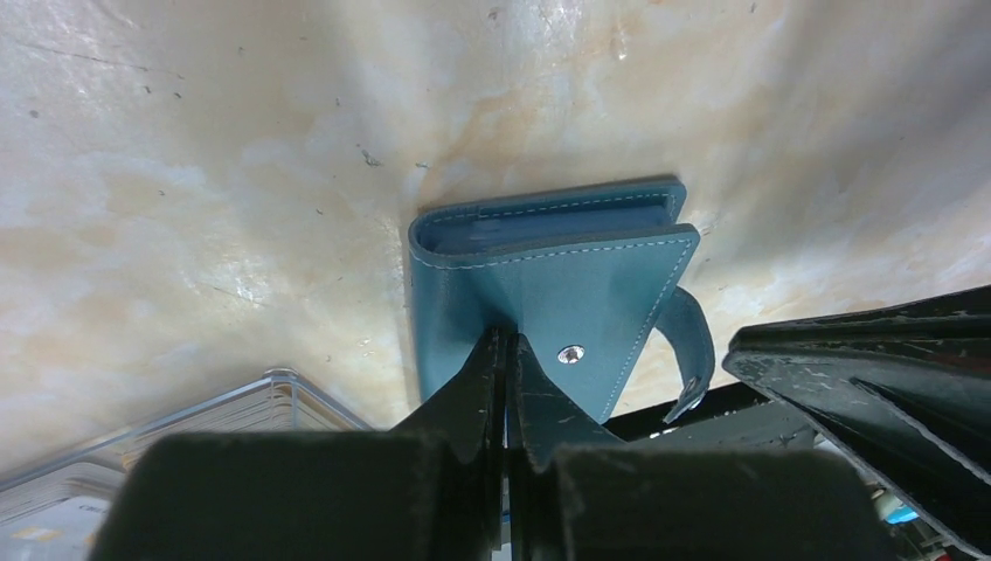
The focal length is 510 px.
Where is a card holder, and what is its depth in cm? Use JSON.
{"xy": [555, 265], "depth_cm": 12.8}
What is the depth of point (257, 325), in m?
0.139
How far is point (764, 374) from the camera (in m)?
0.155
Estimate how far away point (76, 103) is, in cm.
8.7
